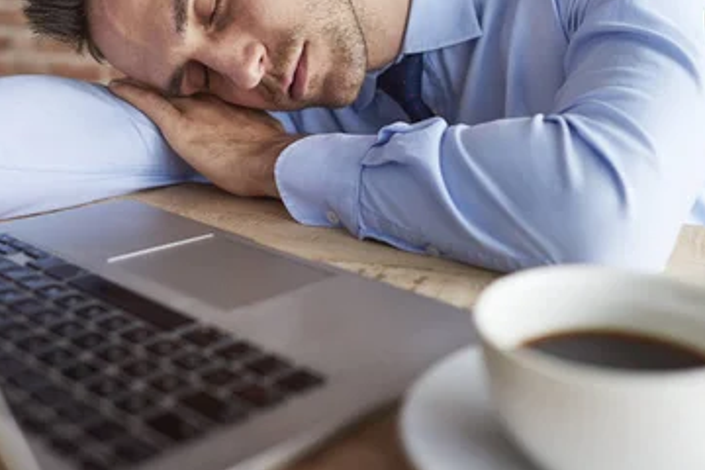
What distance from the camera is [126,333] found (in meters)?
0.56

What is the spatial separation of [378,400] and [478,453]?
0.08m

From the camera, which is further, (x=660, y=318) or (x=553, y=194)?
(x=553, y=194)

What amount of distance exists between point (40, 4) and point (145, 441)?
89 cm

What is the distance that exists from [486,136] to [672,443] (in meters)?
0.46

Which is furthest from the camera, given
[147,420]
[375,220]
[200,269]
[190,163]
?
[190,163]

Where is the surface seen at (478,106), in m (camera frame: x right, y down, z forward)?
(0.17, -0.17, 1.22)

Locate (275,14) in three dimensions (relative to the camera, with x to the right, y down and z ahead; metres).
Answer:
(-0.09, -0.26, 1.09)

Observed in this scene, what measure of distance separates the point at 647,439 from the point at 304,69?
83cm

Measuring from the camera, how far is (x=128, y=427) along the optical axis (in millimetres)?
446

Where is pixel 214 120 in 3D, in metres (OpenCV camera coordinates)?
(-0.16, -0.13, 1.07)

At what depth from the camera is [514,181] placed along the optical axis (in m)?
0.76

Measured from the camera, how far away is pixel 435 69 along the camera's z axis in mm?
1252

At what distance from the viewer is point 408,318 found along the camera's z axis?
0.60 metres

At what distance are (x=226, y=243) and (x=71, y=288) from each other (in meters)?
0.17

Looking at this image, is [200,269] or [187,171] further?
[187,171]

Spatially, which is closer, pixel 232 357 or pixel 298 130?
pixel 232 357

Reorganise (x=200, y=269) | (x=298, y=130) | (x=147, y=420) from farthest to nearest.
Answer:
(x=298, y=130)
(x=200, y=269)
(x=147, y=420)

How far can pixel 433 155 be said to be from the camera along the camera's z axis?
0.81 metres

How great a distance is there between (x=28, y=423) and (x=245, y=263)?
29 cm

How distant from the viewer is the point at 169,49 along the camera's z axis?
1.05 m

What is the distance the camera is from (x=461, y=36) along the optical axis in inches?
47.7

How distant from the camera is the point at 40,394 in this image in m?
0.48
